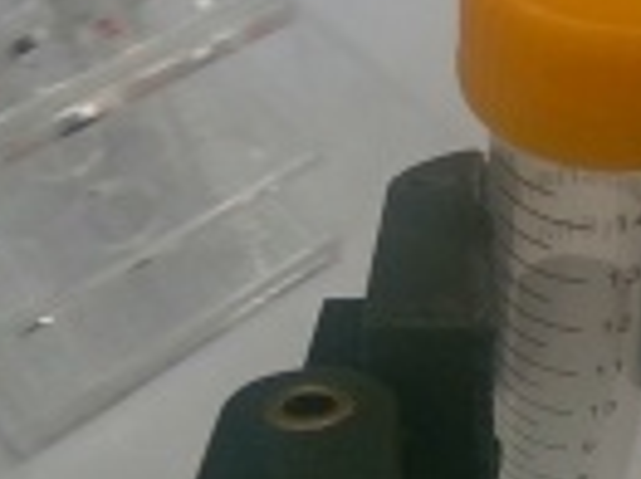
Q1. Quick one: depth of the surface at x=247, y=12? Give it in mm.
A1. 192

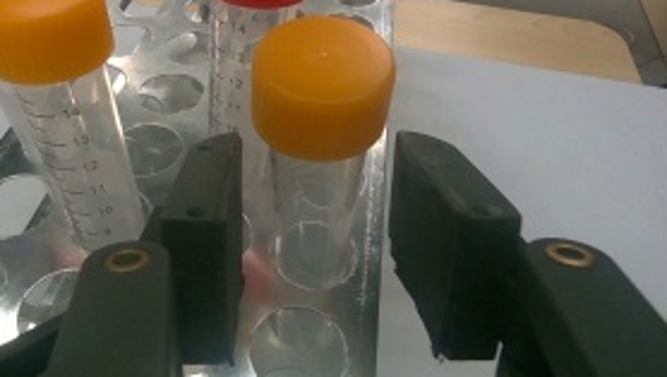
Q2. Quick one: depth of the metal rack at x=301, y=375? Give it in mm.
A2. 99

